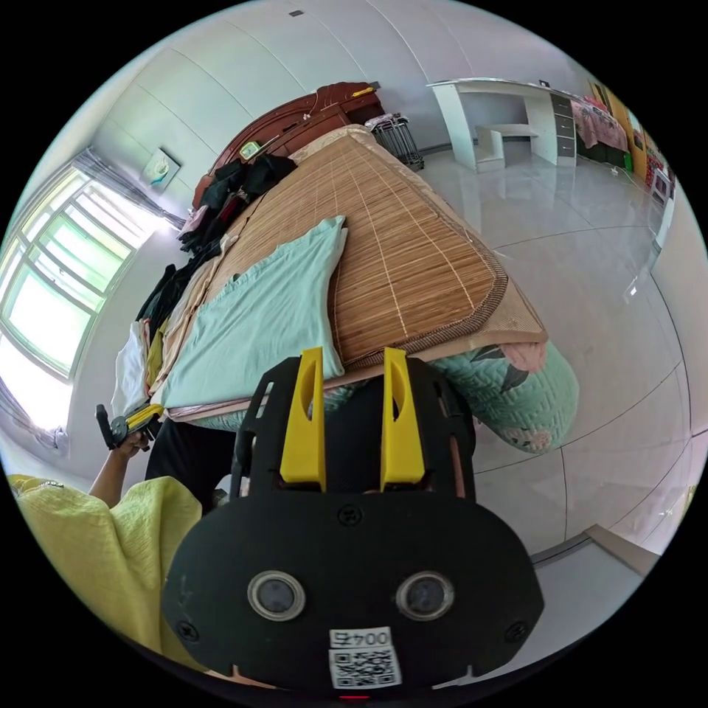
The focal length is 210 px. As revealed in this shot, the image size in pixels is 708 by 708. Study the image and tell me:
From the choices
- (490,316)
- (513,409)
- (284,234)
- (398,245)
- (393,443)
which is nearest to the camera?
(393,443)

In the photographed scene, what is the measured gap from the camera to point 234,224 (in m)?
1.159

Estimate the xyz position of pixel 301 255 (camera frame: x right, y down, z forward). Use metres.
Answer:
(-0.113, -0.216, 0.389)

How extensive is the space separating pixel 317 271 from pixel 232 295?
0.359m

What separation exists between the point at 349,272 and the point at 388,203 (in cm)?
21.6

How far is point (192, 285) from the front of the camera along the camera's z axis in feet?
2.417

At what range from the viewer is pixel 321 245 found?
0.348 m

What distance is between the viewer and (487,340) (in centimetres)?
17.1

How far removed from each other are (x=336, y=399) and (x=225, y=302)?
19.00 inches

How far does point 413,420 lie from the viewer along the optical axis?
0.076 metres

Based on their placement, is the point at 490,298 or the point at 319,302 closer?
the point at 490,298

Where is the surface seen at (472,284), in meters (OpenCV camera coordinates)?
(0.116, -0.075, 0.178)

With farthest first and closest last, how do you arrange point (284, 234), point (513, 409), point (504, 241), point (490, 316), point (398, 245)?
point (504, 241) > point (284, 234) > point (398, 245) > point (513, 409) > point (490, 316)

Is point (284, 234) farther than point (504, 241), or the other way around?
point (504, 241)

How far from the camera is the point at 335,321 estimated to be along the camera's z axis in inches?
9.28

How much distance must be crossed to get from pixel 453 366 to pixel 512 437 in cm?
21.0

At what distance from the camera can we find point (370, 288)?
0.769 feet

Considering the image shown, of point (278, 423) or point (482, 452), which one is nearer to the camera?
point (278, 423)

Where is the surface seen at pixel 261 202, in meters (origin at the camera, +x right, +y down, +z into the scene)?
(-0.616, -1.029, 1.037)

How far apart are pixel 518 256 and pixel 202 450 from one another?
1.479 meters

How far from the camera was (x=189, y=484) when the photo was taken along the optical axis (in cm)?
34.1

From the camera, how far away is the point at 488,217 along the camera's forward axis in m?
0.920

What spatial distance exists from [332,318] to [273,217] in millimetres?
755
